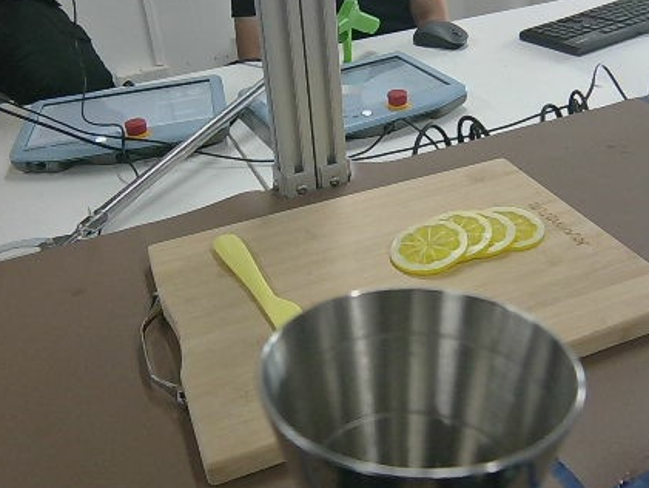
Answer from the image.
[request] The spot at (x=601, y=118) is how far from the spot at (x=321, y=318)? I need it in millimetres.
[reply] 683 mm
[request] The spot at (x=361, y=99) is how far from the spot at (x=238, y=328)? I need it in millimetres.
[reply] 633 mm
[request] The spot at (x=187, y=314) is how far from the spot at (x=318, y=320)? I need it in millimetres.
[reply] 359 mm
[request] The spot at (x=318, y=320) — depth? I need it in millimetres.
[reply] 153 mm
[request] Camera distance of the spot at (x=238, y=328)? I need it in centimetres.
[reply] 48.1 cm
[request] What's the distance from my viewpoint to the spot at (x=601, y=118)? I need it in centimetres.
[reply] 75.0 cm
